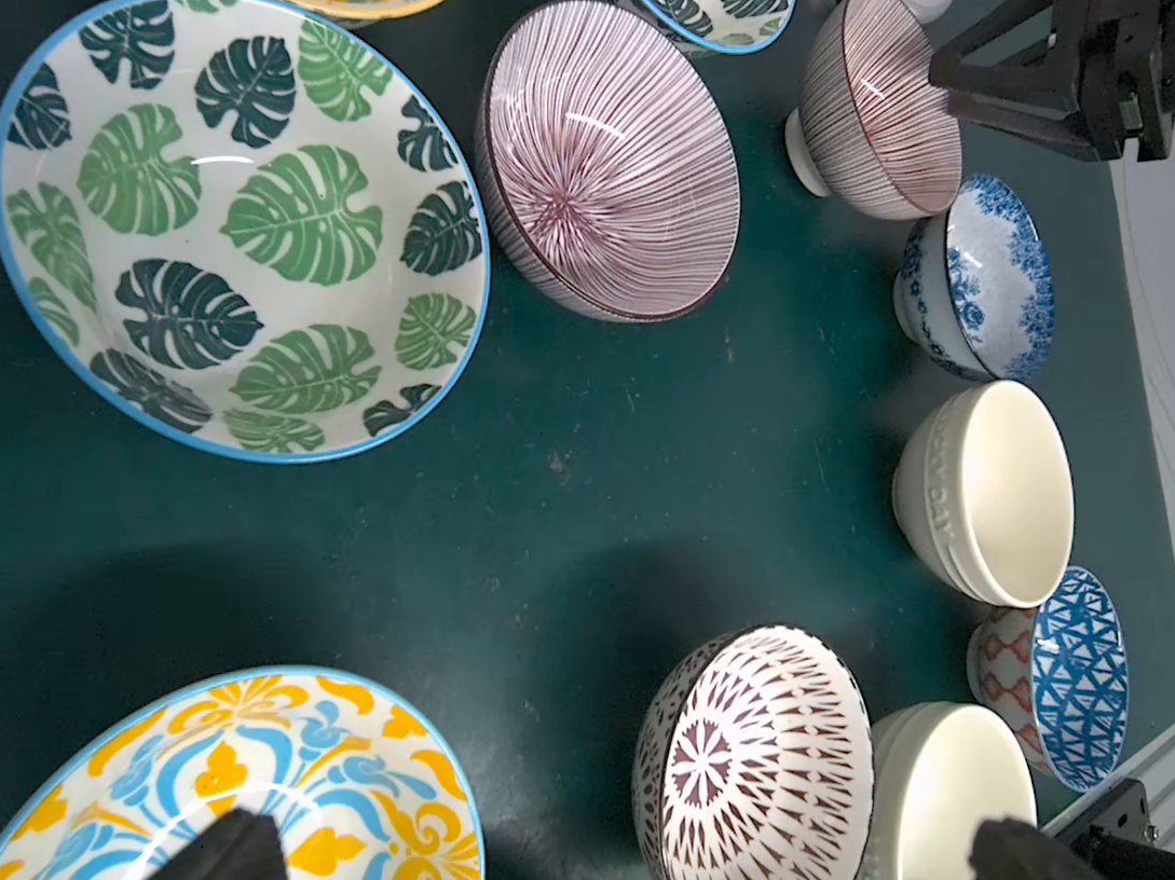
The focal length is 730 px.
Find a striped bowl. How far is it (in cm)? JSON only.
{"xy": [871, 133], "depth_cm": 35.4}
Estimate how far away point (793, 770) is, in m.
0.315
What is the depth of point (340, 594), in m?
0.245
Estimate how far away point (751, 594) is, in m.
0.351
